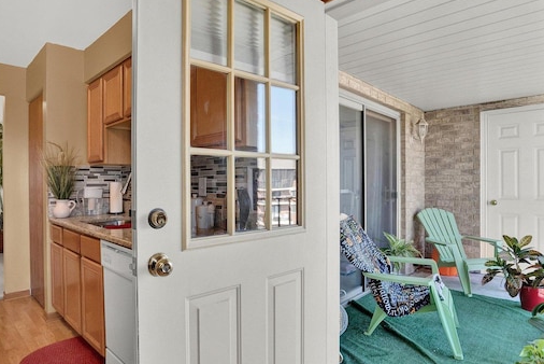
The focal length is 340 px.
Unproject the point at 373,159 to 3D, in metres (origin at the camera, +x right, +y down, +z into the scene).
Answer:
(1.15, -0.24, 3.93)

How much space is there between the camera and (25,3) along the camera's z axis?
247 centimetres

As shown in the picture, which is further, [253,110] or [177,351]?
[253,110]

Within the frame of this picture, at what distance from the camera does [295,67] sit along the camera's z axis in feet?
4.99

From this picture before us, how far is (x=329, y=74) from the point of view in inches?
66.6

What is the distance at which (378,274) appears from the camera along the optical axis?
93.2 inches

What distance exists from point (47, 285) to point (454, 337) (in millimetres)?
3326

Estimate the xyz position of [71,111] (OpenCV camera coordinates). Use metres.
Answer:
(-1.85, -0.64, 3.10)

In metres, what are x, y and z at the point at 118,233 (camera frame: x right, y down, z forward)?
(-0.95, 0.32, 2.06)

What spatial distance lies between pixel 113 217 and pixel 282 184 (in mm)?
2275

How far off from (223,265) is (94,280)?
1435 mm

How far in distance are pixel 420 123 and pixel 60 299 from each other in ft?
15.0

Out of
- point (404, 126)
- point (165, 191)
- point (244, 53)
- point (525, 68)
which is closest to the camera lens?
point (165, 191)

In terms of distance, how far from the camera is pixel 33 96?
3325 millimetres

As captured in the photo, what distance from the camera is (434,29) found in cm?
243

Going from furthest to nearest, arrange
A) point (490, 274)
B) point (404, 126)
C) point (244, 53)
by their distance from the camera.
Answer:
point (404, 126) → point (490, 274) → point (244, 53)

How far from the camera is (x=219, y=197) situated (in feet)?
4.10

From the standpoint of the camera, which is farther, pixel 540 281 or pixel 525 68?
pixel 525 68

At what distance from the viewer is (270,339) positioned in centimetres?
136

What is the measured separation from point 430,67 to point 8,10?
3.47m

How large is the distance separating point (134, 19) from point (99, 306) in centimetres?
183

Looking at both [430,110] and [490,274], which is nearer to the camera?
[490,274]

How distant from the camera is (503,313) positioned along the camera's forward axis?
3074 millimetres
